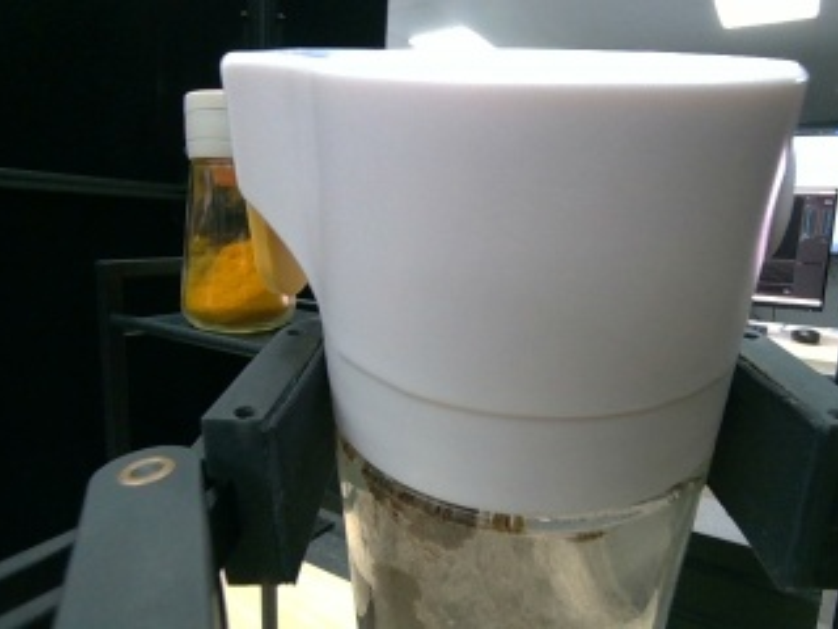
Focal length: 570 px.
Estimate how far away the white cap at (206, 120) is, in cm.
29.4
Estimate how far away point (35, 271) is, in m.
1.035
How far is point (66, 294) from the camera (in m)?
1.087
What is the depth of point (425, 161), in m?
0.052
